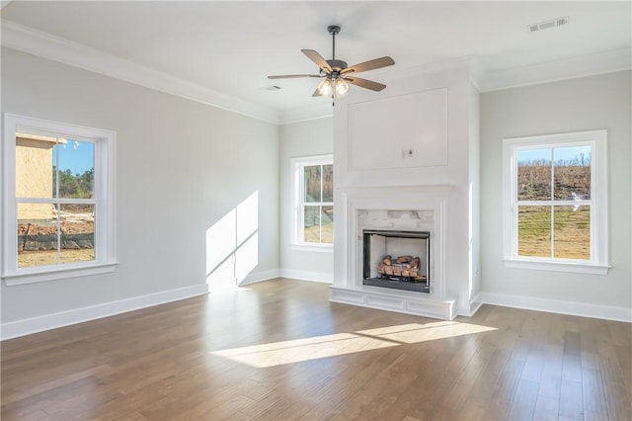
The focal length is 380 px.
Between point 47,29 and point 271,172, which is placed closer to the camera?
point 47,29

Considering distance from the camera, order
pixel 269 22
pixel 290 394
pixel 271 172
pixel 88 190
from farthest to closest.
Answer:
pixel 271 172
pixel 88 190
pixel 269 22
pixel 290 394

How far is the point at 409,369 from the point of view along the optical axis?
10.0 ft

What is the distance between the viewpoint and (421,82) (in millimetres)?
4863

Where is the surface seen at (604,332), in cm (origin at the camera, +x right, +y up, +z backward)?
(298, -126, -396)

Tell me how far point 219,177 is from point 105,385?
3724 millimetres

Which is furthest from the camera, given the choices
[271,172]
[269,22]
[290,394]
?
[271,172]

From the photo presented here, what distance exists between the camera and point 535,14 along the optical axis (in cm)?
353

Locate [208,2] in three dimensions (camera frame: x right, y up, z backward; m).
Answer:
(-0.93, 1.80, -3.32)

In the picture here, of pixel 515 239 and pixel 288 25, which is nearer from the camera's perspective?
pixel 288 25

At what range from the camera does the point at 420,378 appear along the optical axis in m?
2.89

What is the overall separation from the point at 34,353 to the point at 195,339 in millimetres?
1349

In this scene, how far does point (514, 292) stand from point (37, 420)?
5.06m

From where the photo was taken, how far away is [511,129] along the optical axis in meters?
5.01

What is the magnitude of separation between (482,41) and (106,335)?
16.2ft

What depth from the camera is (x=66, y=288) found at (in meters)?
4.19

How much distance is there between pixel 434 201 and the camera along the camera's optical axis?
15.5ft

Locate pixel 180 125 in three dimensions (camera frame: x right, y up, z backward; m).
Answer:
(-1.91, 1.20, -5.40)

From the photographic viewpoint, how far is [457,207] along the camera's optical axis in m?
4.65

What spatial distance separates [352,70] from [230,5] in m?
1.21

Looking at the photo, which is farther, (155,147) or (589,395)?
(155,147)

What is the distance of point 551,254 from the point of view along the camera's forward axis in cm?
488

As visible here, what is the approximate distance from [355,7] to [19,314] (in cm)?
438
